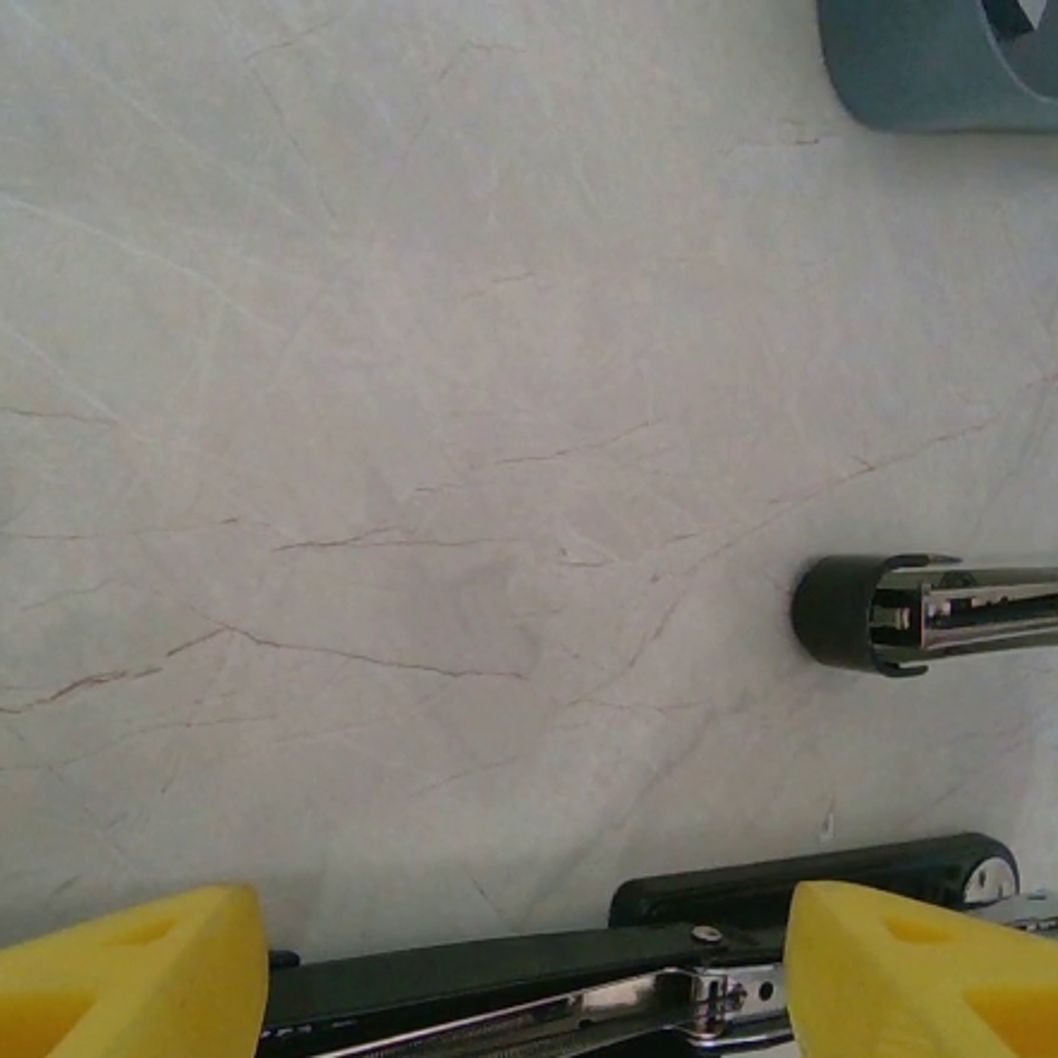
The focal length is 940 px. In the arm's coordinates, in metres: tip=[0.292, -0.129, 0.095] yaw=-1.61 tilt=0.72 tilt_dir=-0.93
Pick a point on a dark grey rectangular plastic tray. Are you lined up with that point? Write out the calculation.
Dark grey rectangular plastic tray: pixel (917, 65)
Where the gripper would land, going straight down: (260, 777)
Error right in the picture ≈ 0.136 m
Error up in the picture ≈ 0.141 m
Picture right, in the arm's axes = (cos(yaw), sin(yaw)) = (cos(-1.61), sin(-1.61)) = (-0.039, -0.999)
Picture up, in the arm's axes = (-sin(yaw), cos(yaw)) = (0.999, -0.039)
Move = error right × picture right + error up × picture up = 0.136 × (-0.039, -0.999) + 0.141 × (0.999, -0.039) = (0.136, -0.141) m
New position = tip + move = (0.292, -0.129) + (0.136, -0.141) = (0.428, -0.270) m
Distance to move = √(0.136² + (-0.141)²) = 0.196 m
Lined up (within 0.02 m)? 0.196 ≥ 0.02, so no
